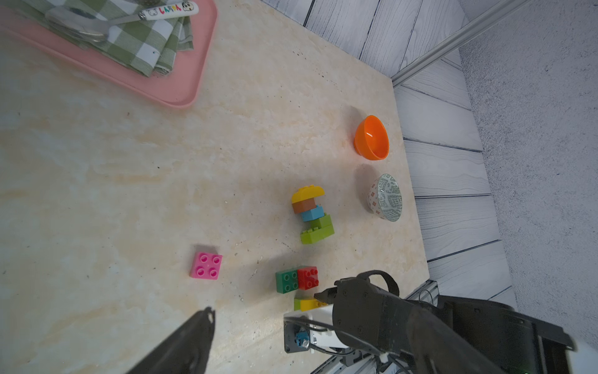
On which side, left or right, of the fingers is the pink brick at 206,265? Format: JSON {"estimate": "left"}
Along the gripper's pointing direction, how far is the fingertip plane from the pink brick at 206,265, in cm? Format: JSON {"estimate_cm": 14.9}
